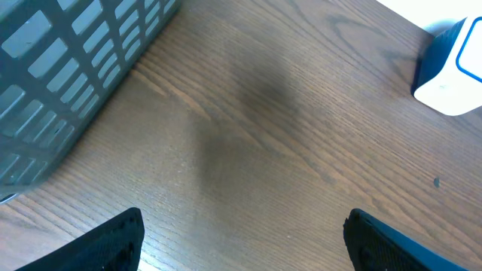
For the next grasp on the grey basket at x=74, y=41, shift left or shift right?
It's left for the grey basket.
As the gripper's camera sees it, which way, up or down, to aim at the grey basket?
Direction: up.
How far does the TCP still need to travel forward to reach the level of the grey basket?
0.096 m along the approach axis.
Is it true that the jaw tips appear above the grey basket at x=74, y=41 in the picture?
No.
